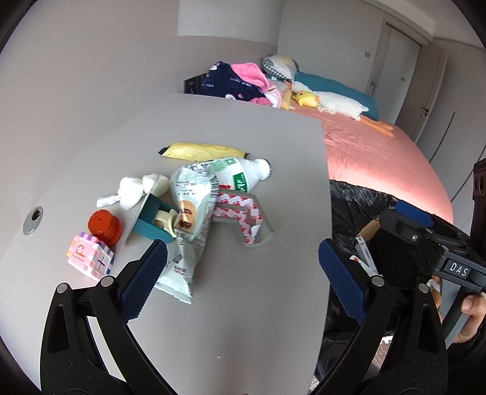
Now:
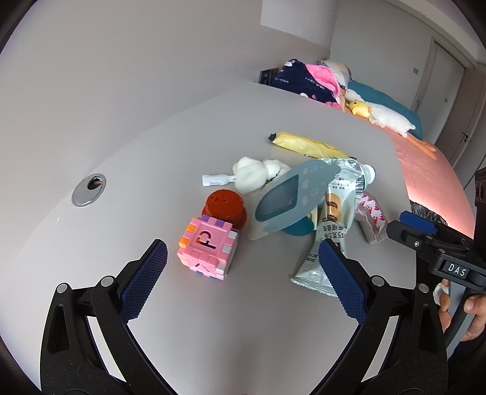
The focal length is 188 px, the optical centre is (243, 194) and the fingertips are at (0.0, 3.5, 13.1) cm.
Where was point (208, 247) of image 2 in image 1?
[81, 256]
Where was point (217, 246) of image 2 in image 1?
[86, 255]
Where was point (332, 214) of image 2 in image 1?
[187, 220]
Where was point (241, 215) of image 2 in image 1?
[112, 229]
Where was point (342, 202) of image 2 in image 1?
[197, 208]
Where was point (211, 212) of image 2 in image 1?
[90, 230]
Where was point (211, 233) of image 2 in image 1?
[84, 245]
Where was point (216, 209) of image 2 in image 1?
[93, 227]
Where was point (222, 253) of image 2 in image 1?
[87, 260]
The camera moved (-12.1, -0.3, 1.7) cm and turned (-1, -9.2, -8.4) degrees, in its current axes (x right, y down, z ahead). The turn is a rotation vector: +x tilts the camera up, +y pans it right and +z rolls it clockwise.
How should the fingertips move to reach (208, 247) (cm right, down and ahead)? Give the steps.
Match in image 1: (81, 256)
Lens distortion: too large to triangulate
Estimated depth ≈ 13.7 cm
Right of the camera ≈ -2.7 cm
Down from the camera ≈ 4.0 cm
From the fingertips = (right, down, depth) − fingertips = (-2.7, 4.0, 13.7) − (0.0, 3.5, 13.1) = (-2.7, 0.5, 0.6) cm
If I closed now, would that point be between the fingertips? maybe
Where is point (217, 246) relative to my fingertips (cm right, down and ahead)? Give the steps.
Match in image 1: (86, 255)
Lens distortion: too large to triangulate
Estimated depth ≈ 13.8 cm
Right of the camera ≈ -2.0 cm
Down from the camera ≈ 4.0 cm
From the fingertips = (right, down, depth) − fingertips = (-2.0, 4.0, 13.8) − (0.0, 3.5, 13.1) = (-2.0, 0.5, 0.7) cm
If I closed now, would that point be between the fingertips? maybe
